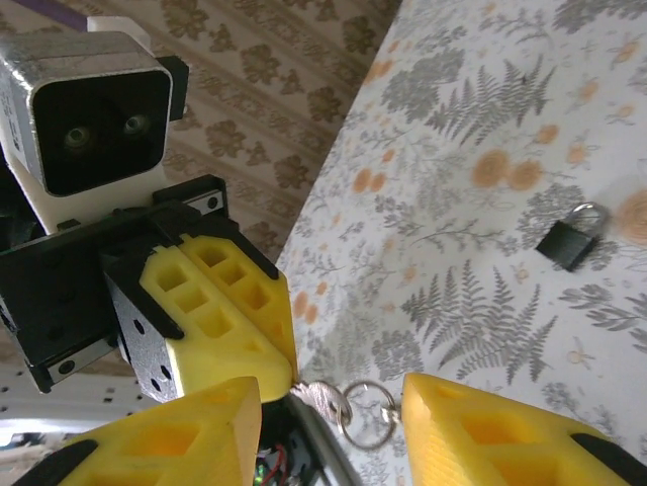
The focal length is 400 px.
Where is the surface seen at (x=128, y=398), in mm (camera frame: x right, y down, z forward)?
(-207, 163, 410)

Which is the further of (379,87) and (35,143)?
(379,87)

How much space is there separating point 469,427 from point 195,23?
2.338 ft

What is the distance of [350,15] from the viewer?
28.25 inches

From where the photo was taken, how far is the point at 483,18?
467 millimetres

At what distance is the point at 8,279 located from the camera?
12.4 centimetres

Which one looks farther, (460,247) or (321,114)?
(321,114)

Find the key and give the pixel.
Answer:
(319, 397)

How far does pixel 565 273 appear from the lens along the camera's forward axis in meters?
0.286

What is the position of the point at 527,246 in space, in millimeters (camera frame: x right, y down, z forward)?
(163, 3, 318)

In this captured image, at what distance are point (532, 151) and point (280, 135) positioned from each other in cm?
48.3

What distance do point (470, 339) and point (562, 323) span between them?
0.251 ft

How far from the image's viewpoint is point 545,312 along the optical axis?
288mm

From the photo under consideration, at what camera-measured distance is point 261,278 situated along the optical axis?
14.8 centimetres

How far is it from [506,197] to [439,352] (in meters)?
0.151

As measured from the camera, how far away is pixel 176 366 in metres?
0.121

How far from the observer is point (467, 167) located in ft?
1.325
